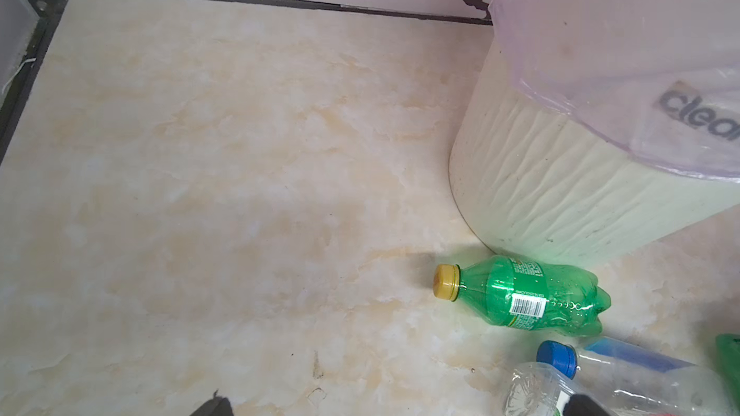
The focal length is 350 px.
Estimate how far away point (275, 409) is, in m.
0.29
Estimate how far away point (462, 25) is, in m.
0.55
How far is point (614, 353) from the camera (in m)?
0.32
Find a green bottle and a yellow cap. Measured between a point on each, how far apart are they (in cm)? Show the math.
Green bottle: pixel (523, 293), depth ≈ 30.8 cm
Yellow cap: pixel (446, 274), depth ≈ 31.9 cm
Gap in the image plane ≈ 6.7 cm
Depth gap = 31.9 − 30.8 = 1.1 cm
Distance = √(gap in the image plane² + depth gap²) = √(6.7² + 1.1²) = 6.8 cm
